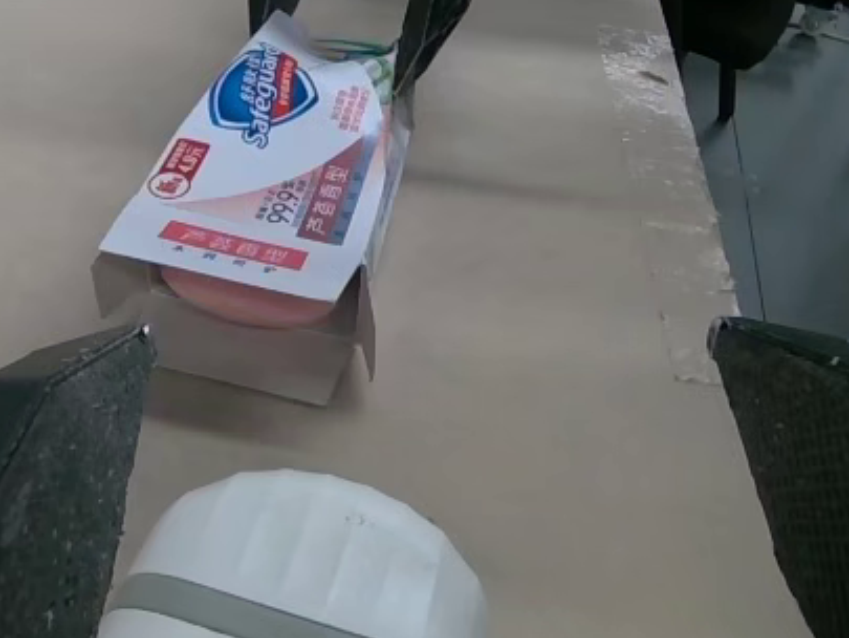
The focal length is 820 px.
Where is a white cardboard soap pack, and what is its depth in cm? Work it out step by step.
Location: (271, 187)
Endpoints: (191, 373), (378, 99)
Apparent size = sqrt((378 - 191)**2 + (373 - 99)**2) = 332 px
True size ~ 8.9 cm
Depth = focal length * true size / apparent size = 820 * 8.9 / 332 = 22.0 cm
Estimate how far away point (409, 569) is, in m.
0.14
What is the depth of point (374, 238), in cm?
20.9
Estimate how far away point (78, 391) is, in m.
0.08
